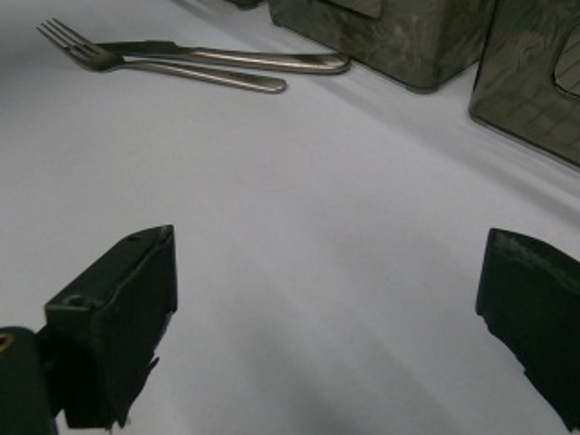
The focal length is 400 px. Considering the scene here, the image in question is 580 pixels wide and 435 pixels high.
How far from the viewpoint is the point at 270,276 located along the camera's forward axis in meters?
0.16

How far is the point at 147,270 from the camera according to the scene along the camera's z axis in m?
0.08

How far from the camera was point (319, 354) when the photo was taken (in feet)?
0.44

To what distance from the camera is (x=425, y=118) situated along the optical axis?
20.5 cm

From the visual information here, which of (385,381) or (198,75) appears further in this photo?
(198,75)

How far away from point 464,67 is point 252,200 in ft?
0.49

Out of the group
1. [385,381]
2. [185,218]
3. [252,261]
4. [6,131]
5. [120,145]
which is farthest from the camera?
[6,131]

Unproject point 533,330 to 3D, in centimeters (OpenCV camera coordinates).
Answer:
(4.5, 2.1, 7.3)

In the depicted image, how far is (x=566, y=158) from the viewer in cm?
17.4

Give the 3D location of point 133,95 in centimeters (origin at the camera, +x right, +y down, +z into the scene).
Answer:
(-10.3, -8.1, 25.8)

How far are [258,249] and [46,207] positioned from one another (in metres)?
0.12

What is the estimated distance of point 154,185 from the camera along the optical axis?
200 millimetres

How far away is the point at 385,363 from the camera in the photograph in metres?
0.13

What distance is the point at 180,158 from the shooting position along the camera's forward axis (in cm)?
21.1

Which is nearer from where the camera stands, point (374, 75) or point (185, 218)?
point (185, 218)

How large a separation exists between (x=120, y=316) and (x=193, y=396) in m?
0.08

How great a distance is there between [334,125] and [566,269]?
0.16 metres
